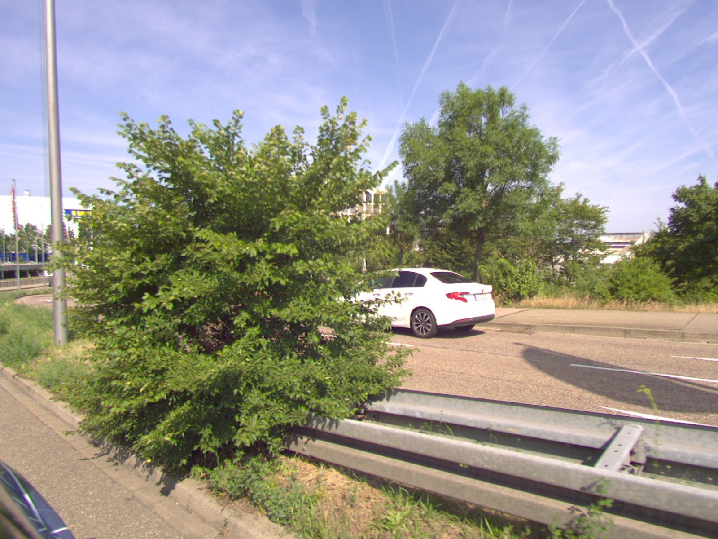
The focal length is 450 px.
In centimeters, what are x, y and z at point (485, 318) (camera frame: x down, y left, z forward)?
(89, -237, 830)

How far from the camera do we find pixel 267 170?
327 centimetres

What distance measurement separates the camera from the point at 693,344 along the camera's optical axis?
7797 mm

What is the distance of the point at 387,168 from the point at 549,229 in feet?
37.4

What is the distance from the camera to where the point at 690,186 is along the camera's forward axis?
1662cm

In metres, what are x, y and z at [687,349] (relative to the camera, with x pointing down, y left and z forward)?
(1.29, -5.48, 7.24)

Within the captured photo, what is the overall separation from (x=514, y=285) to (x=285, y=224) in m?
6.14

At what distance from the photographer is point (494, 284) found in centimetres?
858

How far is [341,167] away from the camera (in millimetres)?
3537

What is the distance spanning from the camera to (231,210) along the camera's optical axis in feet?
12.5

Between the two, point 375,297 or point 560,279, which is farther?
point 560,279

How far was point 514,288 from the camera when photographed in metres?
8.31

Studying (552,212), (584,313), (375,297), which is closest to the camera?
(375,297)

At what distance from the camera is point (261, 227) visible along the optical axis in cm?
387

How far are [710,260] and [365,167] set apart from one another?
16219 mm

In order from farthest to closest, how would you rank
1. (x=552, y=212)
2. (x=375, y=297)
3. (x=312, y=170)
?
(x=552, y=212)
(x=375, y=297)
(x=312, y=170)

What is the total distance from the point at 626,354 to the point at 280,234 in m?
6.20

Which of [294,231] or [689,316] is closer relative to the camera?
[294,231]

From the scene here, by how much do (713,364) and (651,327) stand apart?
2775 millimetres

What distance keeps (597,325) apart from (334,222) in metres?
8.17

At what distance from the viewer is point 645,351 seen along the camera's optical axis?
24.0 feet

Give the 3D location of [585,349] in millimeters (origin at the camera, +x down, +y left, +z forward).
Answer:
(1351, -3958, 7662)

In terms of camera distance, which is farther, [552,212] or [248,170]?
[552,212]
